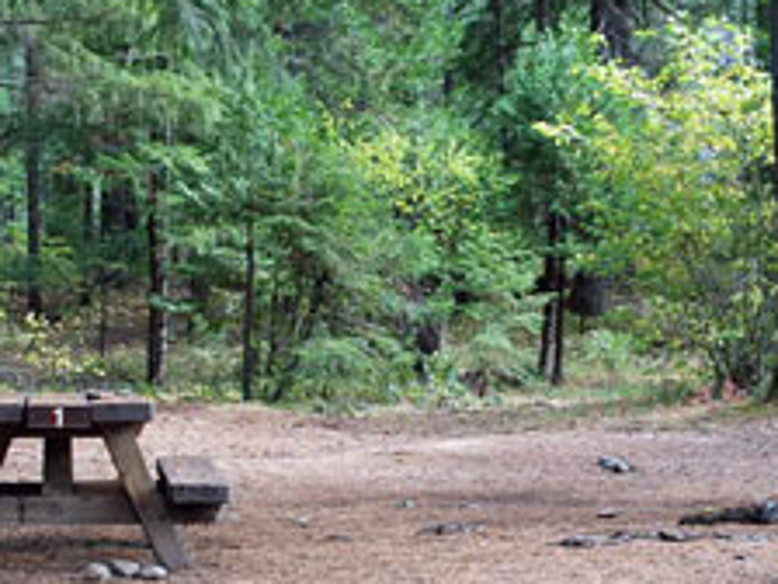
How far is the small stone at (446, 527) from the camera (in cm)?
728.9
